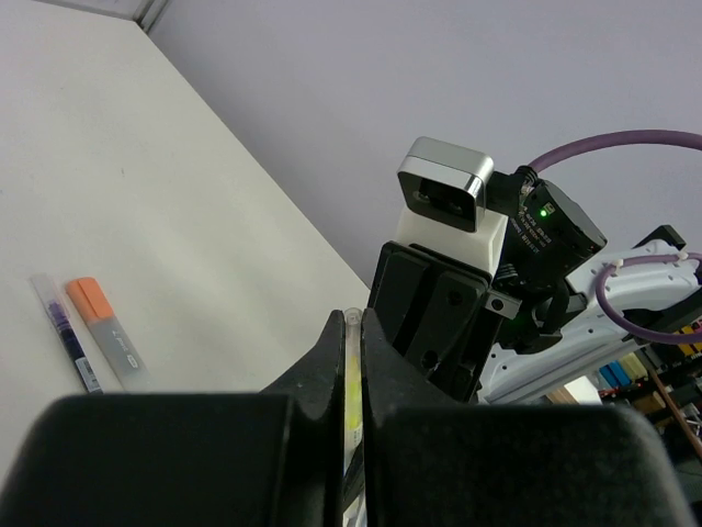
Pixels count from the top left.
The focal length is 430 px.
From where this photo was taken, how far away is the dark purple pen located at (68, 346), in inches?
Estimated at 13.7 inches.
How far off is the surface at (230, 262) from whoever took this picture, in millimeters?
I'd estimate 563 millimeters.
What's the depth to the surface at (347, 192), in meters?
Roughly 0.819 meters.
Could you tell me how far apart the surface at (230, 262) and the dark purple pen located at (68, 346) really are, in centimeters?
About 23.6 centimeters, straight-line.
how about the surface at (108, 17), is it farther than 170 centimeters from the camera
No
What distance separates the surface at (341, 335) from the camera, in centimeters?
Close to 11.6 centimeters.
